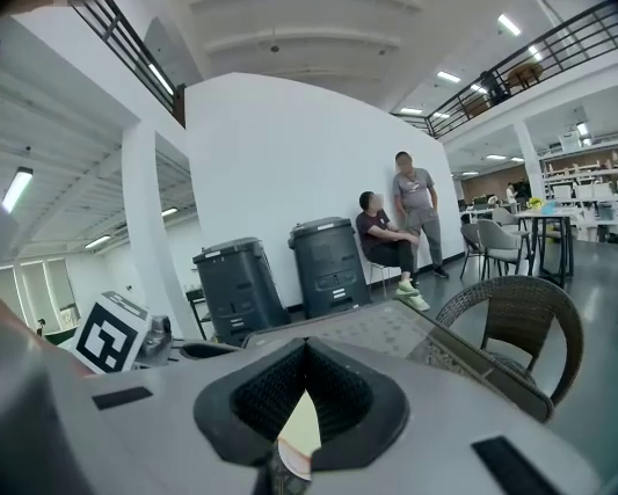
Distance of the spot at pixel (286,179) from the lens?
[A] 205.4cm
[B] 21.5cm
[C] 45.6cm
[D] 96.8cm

A

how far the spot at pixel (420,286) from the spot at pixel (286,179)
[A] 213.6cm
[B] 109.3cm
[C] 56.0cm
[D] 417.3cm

A

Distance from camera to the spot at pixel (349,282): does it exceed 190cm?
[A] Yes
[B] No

B

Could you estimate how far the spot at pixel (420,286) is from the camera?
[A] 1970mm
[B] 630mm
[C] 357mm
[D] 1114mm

A

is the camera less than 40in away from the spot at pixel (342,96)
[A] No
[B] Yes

A

